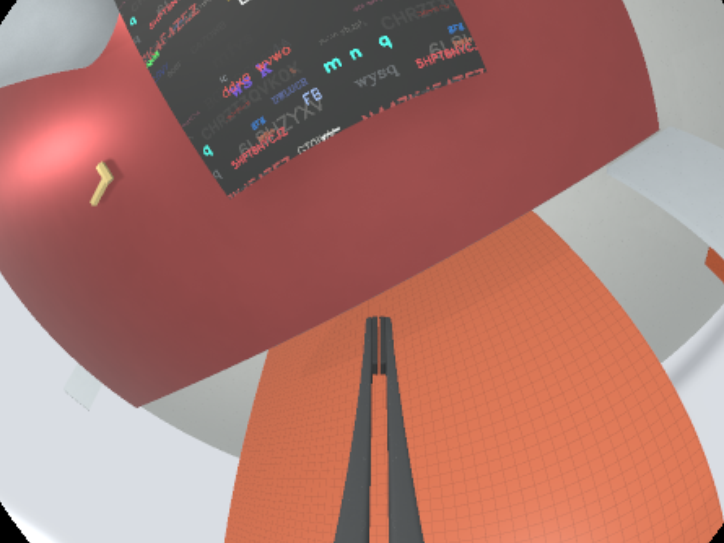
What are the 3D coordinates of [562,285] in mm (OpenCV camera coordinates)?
(358, 28, 399)

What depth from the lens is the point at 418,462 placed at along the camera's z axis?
1.162ft

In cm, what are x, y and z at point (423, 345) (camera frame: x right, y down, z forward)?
(12.3, 14.8, 52.4)

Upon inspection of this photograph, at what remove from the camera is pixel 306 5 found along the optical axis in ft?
0.233

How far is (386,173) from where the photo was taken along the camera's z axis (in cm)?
13.2

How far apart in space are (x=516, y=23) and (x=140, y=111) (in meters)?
0.209

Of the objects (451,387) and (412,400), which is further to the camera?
(412,400)

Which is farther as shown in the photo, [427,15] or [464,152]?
[464,152]

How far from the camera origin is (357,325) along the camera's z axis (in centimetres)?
70.3

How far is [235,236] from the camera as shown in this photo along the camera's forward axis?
0.156 metres

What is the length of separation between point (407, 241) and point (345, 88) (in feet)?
0.297

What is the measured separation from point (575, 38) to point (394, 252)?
0.558 ft

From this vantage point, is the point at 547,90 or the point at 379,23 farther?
the point at 547,90

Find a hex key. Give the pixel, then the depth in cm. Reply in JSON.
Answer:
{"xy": [104, 182], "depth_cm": 12.3}

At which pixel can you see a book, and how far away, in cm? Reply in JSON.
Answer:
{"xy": [287, 44], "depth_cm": 8.2}

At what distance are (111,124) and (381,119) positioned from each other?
0.174 m

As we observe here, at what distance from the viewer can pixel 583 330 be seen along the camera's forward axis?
32.2 centimetres

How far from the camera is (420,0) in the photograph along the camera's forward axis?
0.069m

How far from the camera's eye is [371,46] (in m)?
0.083
